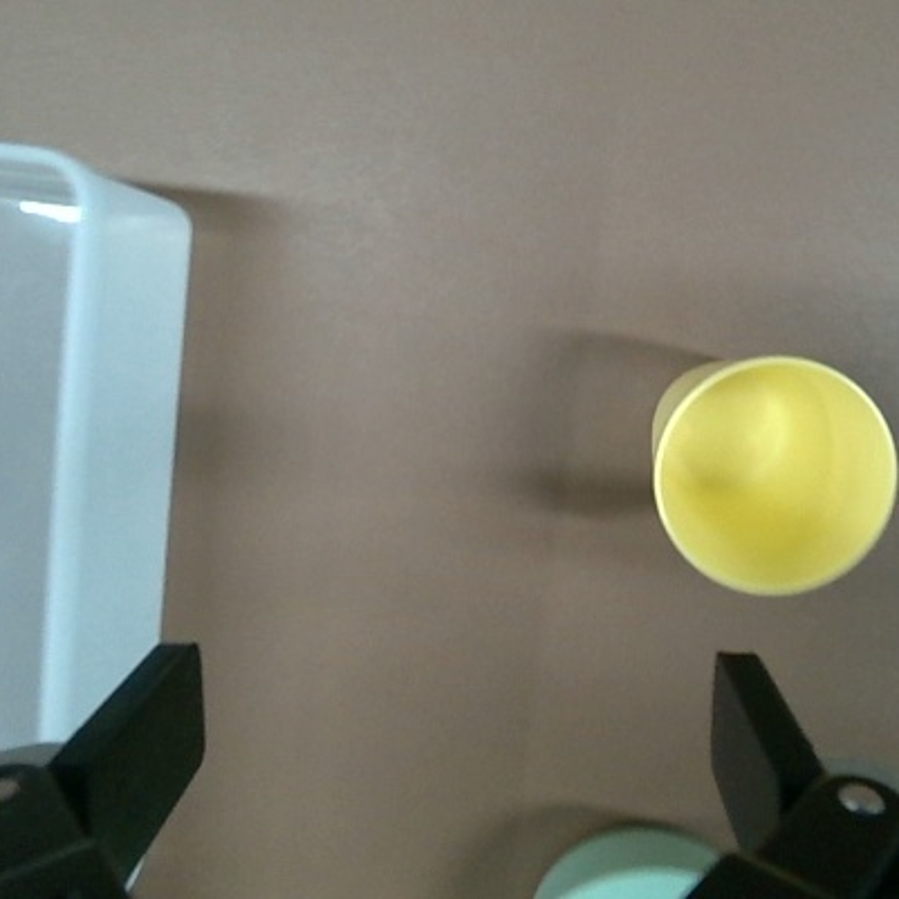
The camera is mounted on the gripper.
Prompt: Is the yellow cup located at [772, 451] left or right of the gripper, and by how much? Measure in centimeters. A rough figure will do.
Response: Looks like 12 cm right.

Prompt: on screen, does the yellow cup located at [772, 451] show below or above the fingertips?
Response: In the camera image, the yellow cup located at [772, 451] is above the fingertips.

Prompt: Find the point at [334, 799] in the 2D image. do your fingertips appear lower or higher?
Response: The fingertips are higher in the 2D image.

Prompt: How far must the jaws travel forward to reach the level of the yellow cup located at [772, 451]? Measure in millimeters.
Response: Estimated 192 mm.

